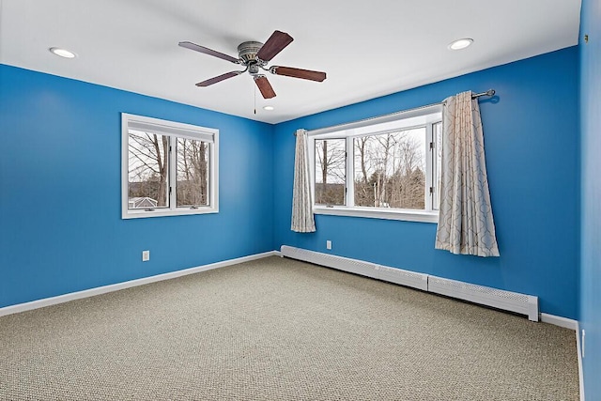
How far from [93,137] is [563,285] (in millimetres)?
4794

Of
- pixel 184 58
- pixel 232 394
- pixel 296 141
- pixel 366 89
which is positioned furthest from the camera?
pixel 296 141

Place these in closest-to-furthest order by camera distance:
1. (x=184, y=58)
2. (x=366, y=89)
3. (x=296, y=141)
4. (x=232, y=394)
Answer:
(x=232, y=394)
(x=184, y=58)
(x=366, y=89)
(x=296, y=141)

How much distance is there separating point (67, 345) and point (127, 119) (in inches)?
96.9

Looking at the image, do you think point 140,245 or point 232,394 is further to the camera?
point 140,245

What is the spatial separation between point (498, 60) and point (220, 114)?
11.5ft

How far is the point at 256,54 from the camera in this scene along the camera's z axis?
2.29m

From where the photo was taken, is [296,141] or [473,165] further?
[296,141]

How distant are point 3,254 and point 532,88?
200 inches

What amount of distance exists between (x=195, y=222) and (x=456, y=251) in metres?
3.31

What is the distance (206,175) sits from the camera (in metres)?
4.54

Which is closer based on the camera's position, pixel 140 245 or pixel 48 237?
pixel 48 237

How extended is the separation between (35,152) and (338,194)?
3.63 m

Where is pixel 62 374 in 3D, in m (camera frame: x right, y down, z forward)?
(-1.49, 1.09, 1.91)

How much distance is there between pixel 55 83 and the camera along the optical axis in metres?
3.13

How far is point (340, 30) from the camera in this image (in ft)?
7.54

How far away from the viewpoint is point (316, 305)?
3086mm

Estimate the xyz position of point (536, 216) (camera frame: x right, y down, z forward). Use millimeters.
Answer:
(2091, 141, 2701)

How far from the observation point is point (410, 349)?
2.22 metres

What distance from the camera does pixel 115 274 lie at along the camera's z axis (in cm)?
358

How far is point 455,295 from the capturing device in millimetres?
3174

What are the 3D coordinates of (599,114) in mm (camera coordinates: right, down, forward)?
(1089, -315, 1111)

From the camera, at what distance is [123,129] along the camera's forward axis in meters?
3.59
